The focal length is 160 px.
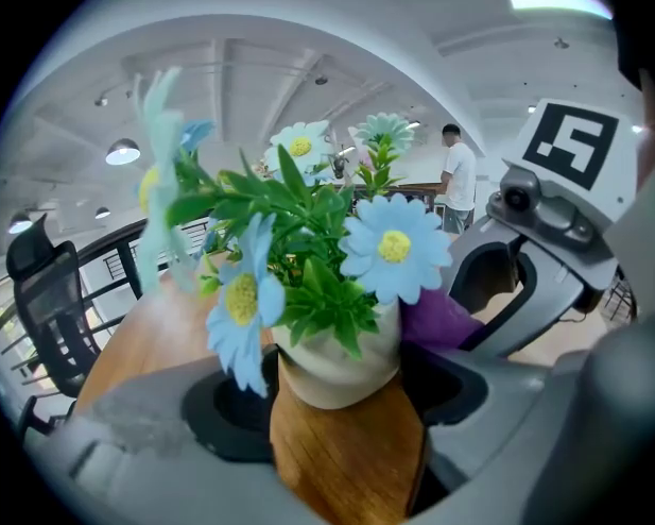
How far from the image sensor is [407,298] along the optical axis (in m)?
0.073

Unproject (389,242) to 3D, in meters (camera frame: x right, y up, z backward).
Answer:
(0.033, 0.010, -0.081)

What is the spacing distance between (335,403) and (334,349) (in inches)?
2.23

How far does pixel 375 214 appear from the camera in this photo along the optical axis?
0.281ft

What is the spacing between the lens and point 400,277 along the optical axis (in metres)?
0.076

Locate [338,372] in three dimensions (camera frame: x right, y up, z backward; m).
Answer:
(0.007, -0.074, -0.096)

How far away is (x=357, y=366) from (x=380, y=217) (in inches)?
3.80

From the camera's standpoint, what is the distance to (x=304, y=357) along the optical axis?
0.322 ft

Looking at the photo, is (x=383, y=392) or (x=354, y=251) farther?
(x=383, y=392)

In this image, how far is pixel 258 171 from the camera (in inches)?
17.63

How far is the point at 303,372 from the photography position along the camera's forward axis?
0.101 metres

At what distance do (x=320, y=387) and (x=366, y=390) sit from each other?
1.44 inches

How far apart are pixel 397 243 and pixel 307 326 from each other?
71 mm

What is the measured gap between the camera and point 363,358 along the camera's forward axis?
9.5 cm

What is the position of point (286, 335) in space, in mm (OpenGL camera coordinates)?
(-28, -49, -102)

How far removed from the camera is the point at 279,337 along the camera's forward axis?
0.346 feet

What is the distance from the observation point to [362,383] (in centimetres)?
9.9

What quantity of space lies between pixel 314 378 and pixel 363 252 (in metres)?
0.094

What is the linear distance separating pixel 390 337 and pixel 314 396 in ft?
0.249
